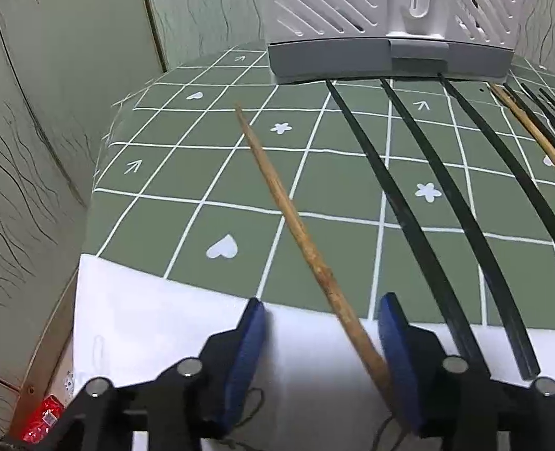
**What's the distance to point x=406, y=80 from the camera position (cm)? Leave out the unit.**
24.8

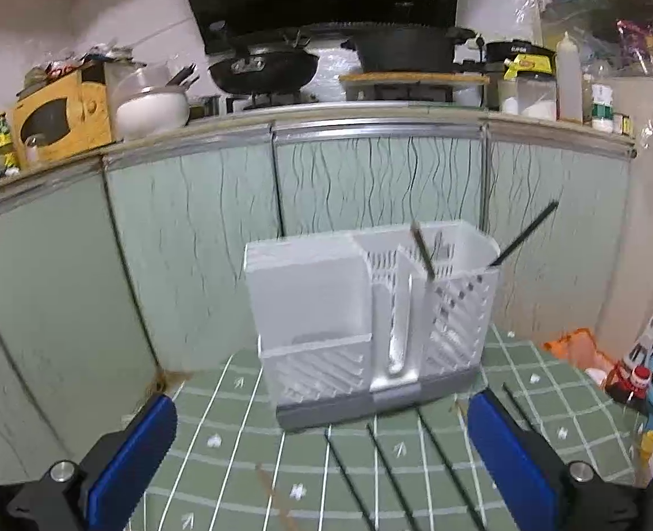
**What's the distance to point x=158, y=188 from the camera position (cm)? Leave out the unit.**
76.6

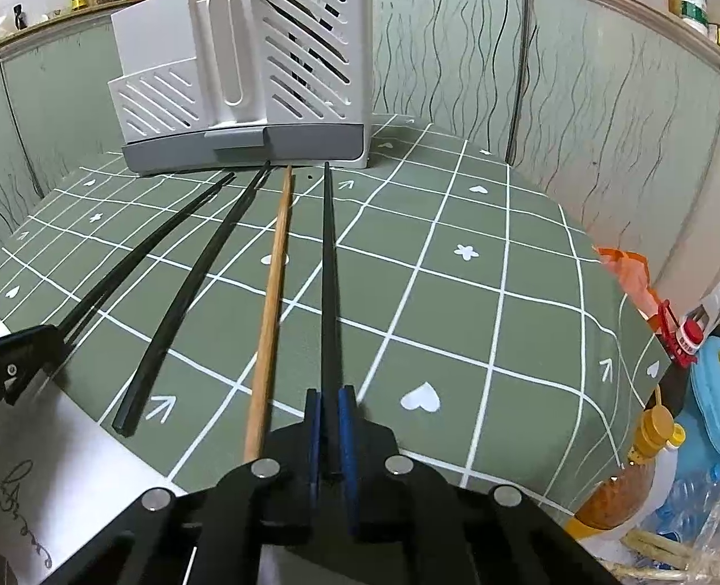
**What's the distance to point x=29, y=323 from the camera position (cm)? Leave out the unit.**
14.9

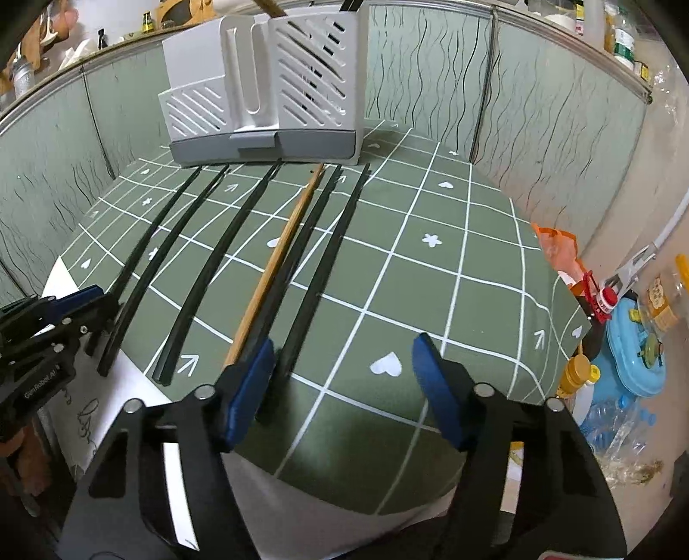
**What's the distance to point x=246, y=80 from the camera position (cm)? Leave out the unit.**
19.9

